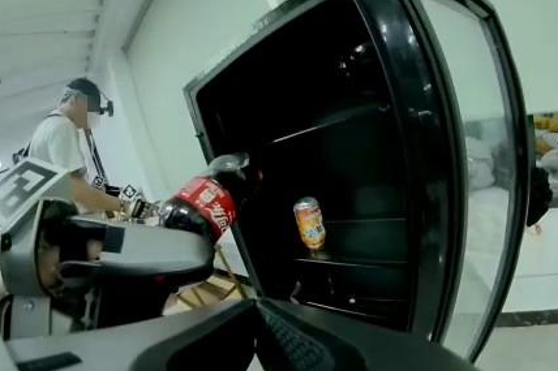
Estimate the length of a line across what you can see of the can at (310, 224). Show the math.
Physical size ≈ 12.6 cm
Endpoints: (304, 198), (316, 248)
Apparent size = sqrt((316 - 304)^2 + (248 - 198)^2) = 51 px
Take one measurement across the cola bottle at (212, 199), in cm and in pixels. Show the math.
Physical size ≈ 5.2 cm
Endpoints: (194, 178), (231, 221)
Apparent size = sqrt((231 - 194)^2 + (221 - 178)^2) = 57 px
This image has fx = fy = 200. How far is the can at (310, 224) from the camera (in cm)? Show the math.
Depth = focal length * physical size / apparent size = 200 * 12.6 / 51 = 49.4 cm
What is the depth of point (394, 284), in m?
0.539
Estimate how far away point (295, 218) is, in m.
0.509
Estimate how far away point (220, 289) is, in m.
1.364
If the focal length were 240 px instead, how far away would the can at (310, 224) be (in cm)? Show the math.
Depth = focal length * physical size / apparent size = 240 * 12.6 / 51 = 59.3 cm
